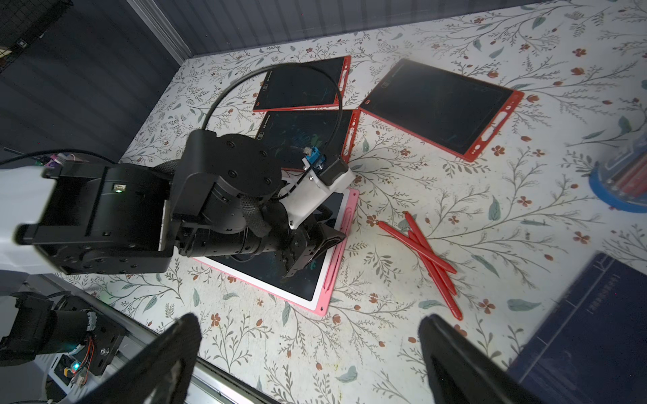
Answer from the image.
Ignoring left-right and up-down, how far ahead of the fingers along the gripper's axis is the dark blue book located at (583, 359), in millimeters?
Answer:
~69mm.
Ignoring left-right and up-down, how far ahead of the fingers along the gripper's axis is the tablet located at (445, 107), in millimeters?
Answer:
~353mm.
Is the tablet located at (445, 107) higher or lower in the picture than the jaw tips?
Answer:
Higher.
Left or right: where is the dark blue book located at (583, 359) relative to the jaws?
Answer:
Right.
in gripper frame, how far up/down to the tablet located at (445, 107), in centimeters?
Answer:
Up: 4.5cm.
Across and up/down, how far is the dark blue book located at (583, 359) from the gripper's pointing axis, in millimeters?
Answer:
Right: 256mm, down: 138mm.
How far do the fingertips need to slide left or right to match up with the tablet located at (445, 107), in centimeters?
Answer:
Right: 22.4cm.
